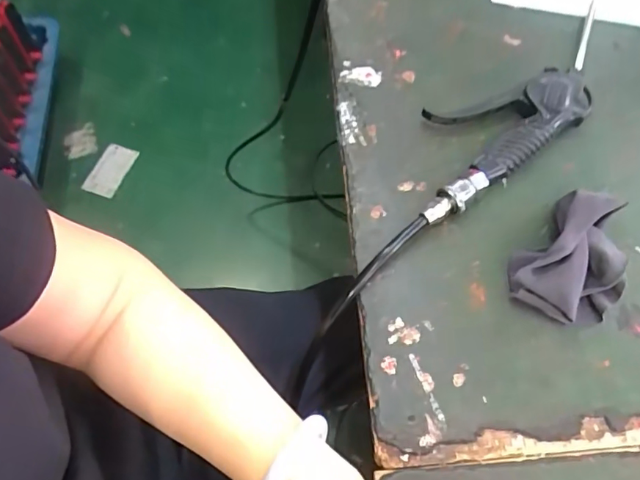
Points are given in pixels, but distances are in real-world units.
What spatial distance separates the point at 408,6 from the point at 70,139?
1.017 m

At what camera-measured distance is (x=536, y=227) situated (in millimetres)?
356

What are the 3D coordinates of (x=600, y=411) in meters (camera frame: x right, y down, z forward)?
(0.178, 0.109, 0.305)

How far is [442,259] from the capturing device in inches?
13.80

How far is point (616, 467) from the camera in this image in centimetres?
29.2

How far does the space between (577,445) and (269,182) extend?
37.92 inches

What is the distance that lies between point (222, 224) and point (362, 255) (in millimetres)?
890

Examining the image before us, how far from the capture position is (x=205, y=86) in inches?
47.33

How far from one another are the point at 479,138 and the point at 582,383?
193 millimetres

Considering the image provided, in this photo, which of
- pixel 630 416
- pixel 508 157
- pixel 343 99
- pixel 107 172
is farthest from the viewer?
pixel 107 172

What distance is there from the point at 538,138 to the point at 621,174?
71mm

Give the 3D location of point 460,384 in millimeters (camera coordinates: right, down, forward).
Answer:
(92, 95, 318)

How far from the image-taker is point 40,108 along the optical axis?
3.587ft

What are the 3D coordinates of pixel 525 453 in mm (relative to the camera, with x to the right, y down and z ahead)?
(128, 133, 300)

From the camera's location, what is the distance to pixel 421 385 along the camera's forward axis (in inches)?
12.53

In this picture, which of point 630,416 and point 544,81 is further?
point 544,81

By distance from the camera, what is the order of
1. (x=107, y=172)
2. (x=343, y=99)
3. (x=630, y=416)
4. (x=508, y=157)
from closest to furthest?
(x=630, y=416)
(x=508, y=157)
(x=343, y=99)
(x=107, y=172)

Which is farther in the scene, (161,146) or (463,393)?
(161,146)

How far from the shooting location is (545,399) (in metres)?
0.310

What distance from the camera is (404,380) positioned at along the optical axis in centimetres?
32.0

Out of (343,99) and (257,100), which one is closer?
(343,99)

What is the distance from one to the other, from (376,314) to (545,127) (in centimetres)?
19.3

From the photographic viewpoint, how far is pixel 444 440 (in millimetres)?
304
